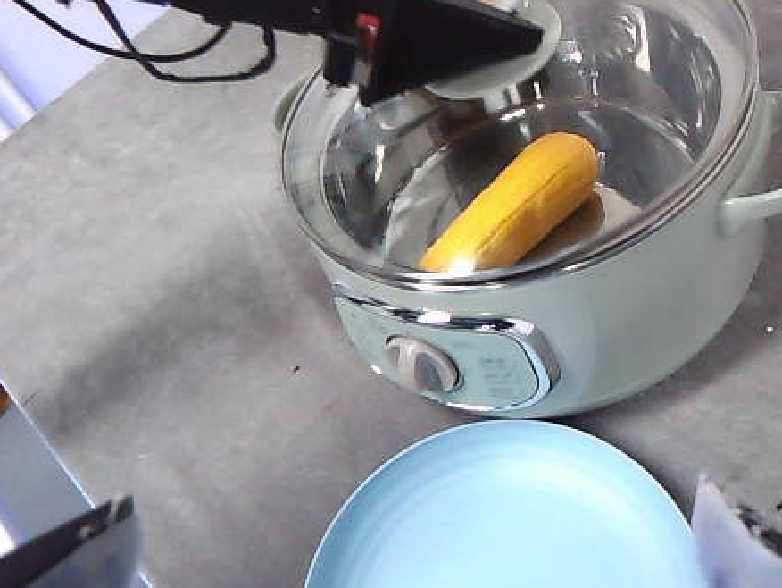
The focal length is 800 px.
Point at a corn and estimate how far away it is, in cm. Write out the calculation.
Pixel: (547, 181)
Endpoints: (488, 187), (539, 240)
Apparent size = √((539 − 488)² + (240 − 187)²) = 74 px
Physical size ≈ 4.1 cm
Depth = focal length × physical size / apparent size = 800 × 4.1 / 74 = 44.3 cm
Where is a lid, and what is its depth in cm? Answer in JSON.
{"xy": [650, 70], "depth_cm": 44.7}
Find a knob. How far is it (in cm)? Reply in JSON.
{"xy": [424, 369], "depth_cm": 39.3}
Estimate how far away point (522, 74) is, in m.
0.369
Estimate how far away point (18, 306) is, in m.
0.649
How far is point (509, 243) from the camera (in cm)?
44.1
